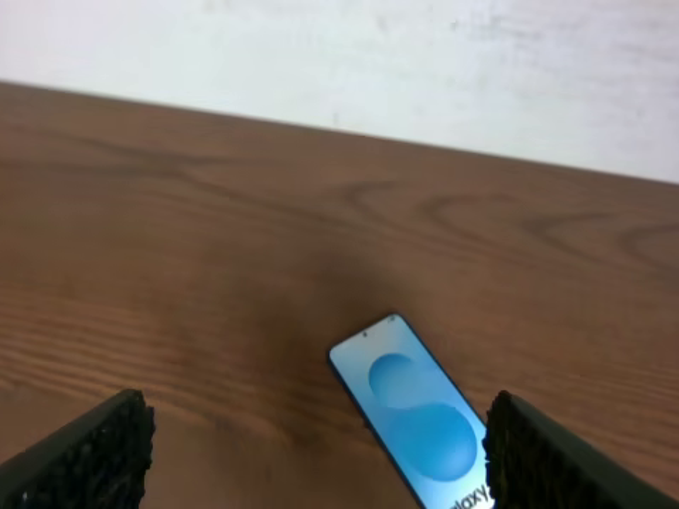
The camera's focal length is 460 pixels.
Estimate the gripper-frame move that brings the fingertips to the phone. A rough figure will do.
3 in to the right / 8 in down / 7 in forward
